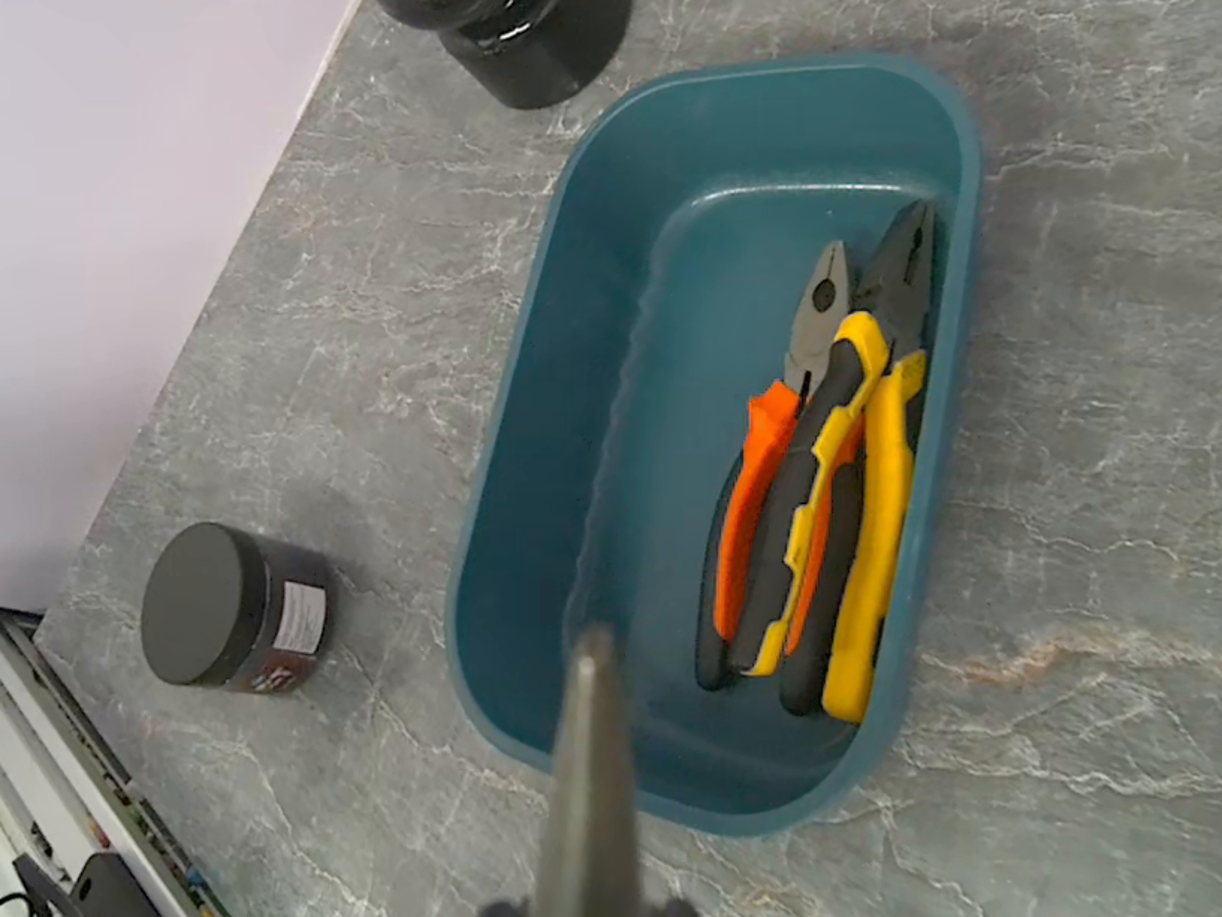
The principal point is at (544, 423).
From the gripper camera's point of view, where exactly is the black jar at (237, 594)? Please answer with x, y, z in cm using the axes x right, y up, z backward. (-14.4, -8.0, -44.0)
